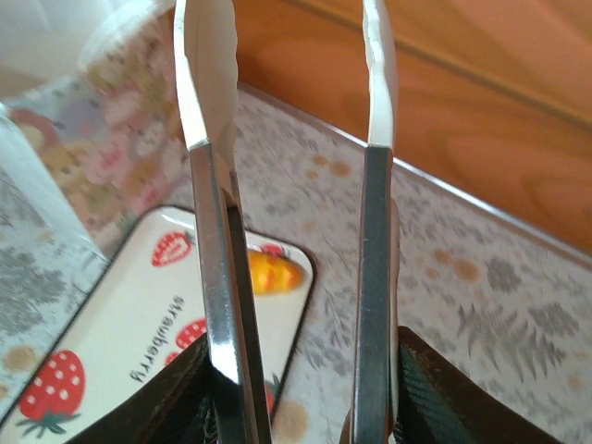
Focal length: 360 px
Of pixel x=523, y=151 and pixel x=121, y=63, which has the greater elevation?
pixel x=121, y=63
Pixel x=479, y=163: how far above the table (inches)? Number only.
2.1
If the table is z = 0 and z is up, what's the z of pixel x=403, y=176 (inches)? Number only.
0.0
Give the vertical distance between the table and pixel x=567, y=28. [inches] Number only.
10.7
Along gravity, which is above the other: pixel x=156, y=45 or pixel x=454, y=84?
pixel x=156, y=45
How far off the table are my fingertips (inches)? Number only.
14.4
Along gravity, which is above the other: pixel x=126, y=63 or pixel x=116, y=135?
pixel x=126, y=63
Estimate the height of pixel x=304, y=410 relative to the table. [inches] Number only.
0.0
